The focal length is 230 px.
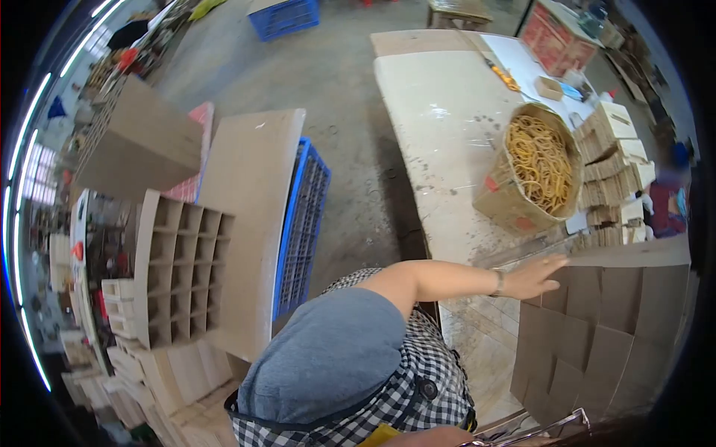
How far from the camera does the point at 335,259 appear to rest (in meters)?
1.323

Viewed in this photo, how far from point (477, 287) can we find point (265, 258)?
80.3 centimetres

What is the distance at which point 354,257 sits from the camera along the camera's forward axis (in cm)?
129.8

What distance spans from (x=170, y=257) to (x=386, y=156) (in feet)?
4.078

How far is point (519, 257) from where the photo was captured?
1.775 feet

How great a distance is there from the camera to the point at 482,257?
0.558m

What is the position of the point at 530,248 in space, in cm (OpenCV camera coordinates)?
(52.2, 9.1, 53.5)

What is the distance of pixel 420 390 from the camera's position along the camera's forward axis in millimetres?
163

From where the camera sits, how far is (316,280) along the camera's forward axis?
1343mm

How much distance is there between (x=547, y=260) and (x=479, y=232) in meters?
0.258

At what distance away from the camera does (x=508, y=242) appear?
1.828ft

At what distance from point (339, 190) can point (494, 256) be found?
99.0 cm

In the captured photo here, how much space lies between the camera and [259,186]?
0.964 metres

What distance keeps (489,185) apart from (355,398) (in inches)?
19.80

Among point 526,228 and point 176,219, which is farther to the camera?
point 176,219

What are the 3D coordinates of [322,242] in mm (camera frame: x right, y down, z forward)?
(-197, 146, 1346)

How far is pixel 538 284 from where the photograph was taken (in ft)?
1.009

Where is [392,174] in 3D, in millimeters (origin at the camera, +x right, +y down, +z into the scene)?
(218, -258, 1337)

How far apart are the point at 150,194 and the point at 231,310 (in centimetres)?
62.1
